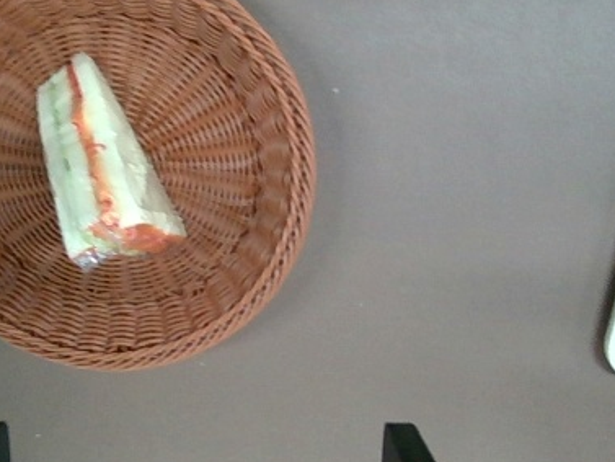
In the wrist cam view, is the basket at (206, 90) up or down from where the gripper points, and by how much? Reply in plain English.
Offset is 10.3 cm up.
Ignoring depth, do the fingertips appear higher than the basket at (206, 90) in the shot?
No.
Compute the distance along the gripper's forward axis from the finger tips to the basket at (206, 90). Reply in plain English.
That'd be 31.9 cm.
